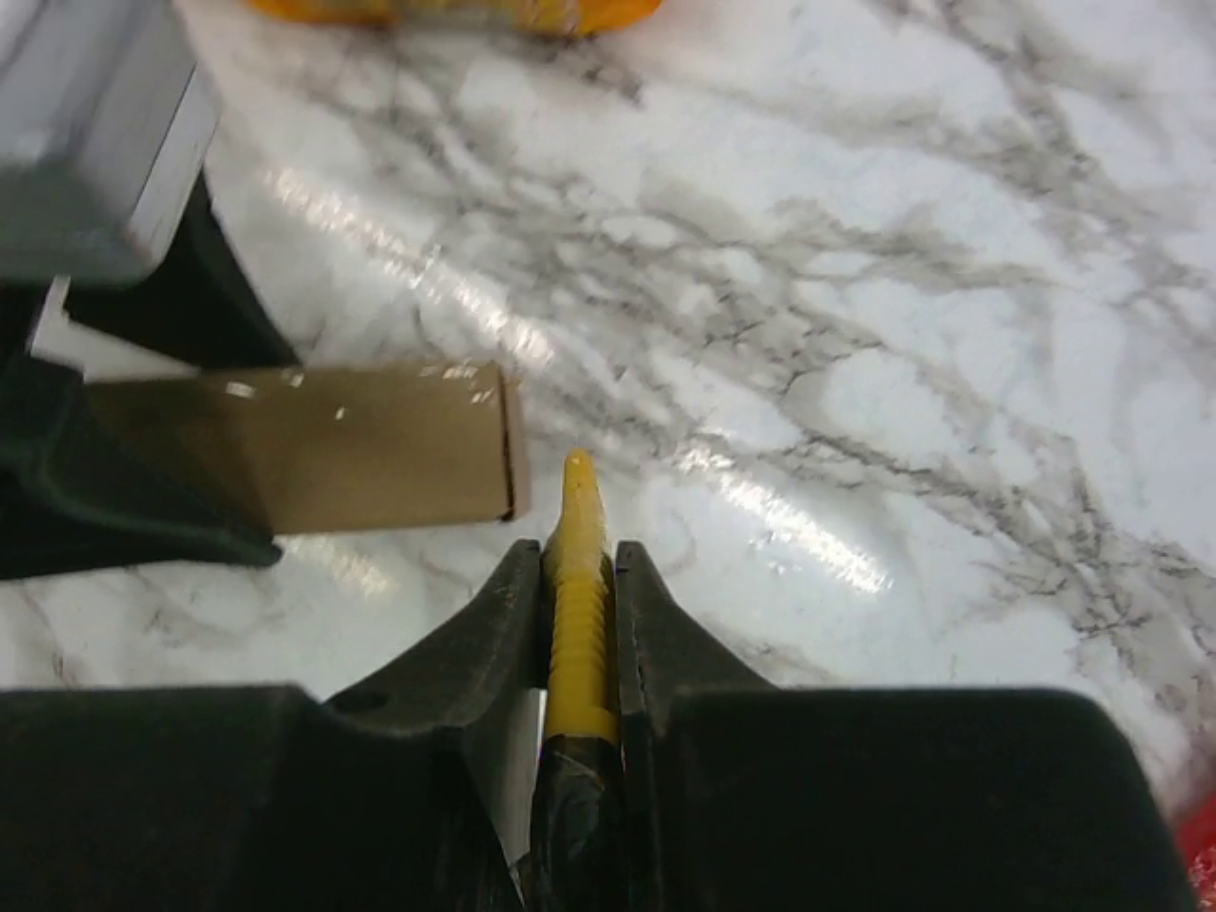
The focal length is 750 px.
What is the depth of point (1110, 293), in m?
0.34
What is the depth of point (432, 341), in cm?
32.6
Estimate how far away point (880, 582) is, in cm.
33.7
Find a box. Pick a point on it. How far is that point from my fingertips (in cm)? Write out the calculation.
Where the fingertips would meet: at (582, 558), depth ≈ 14.9 cm
Box: at (403, 445), depth ≈ 23.0 cm
Forward = object depth − fingertip depth = 23.0 − 14.9 = 8.1 cm
Right of the fingertips ≈ -5.8 cm
Down from the fingertips ≈ -2.4 cm
Straight-line distance = √(forward² + right² + down²) = √(8.1² + (-5.8)² + (-2.4)²) = 10.2 cm
